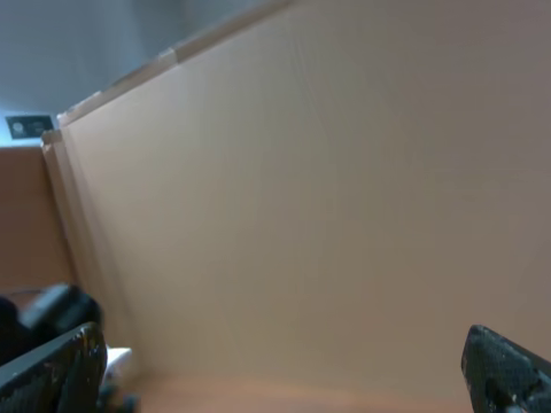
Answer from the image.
Please tell me the depth of the point at <284, 56> as seen from the camera.
[A] 662 millimetres
[B] 436 millimetres
[C] 1529 millimetres
[D] 1006 millimetres

[A]

Please tell me the depth of the point at <239, 193> as seen from the camera.
[A] 788 millimetres
[B] 1309 millimetres

[A]

Please tell me the depth of the point at <410, 83> as seen from the camera.
[A] 567 millimetres
[B] 856 millimetres
[C] 1291 millimetres
[D] 376 millimetres

[A]

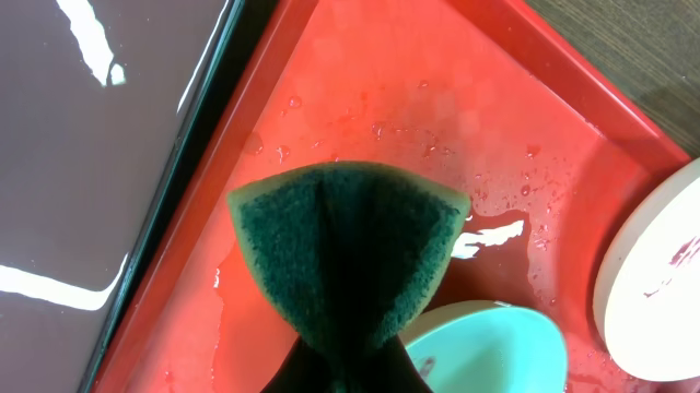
Please tell me the depth of the point at <269, 22> as seen from the camera.
[A] 84 millimetres
[B] 138 millimetres

[B]

Please tell me the depth of the point at <440, 98> as seen from the camera.
[A] 173 millimetres
[B] 269 millimetres
[C] 111 millimetres

[A]

Please tell me the depth of the point at <651, 170> as seen from the camera.
[A] 366 millimetres
[B] 219 millimetres

[B]

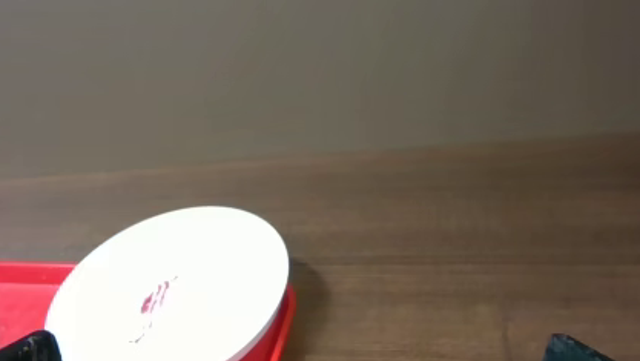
Please tell me the depth of the point at <491, 355> as seen from the camera.
[A] 326 millimetres
[B] 610 millimetres
[C] 1139 millimetres
[D] 2128 millimetres

[A]

Please tell me the depth of the point at <36, 97> as seen from the camera.
[A] 361 millimetres
[B] 645 millimetres

[B]

Please tell me the depth of the point at <237, 308> as seen from the camera.
[A] 370 millimetres
[B] 803 millimetres
[C] 545 millimetres
[D] 252 millimetres

[A]

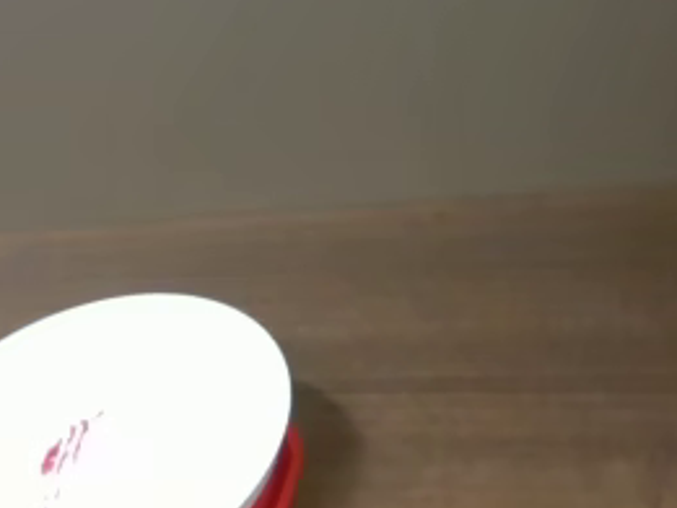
Please tell me the depth of the point at <167, 151> as seen from the camera.
[A] 1004 millimetres
[B] 251 millimetres
[C] 633 millimetres
[D] 399 millimetres

[C]

Please tell me the depth of the point at <564, 89> as seen from the camera.
[A] 1596 millimetres
[B] 955 millimetres
[C] 342 millimetres
[D] 572 millimetres

[D]

Please tell me the depth of the point at <657, 371> as seen from the camera.
[A] 1236 millimetres
[B] 860 millimetres
[C] 417 millimetres
[D] 599 millimetres

[C]

